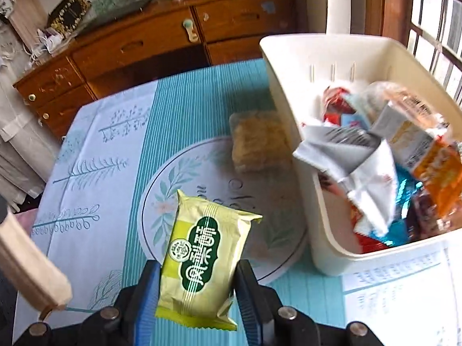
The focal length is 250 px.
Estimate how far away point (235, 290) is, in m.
0.12
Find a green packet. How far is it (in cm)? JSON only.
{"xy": [204, 263], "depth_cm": 11.7}
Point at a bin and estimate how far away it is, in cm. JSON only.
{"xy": [293, 119], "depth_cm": 20.8}
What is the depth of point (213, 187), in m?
0.29
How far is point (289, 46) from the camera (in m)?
0.29
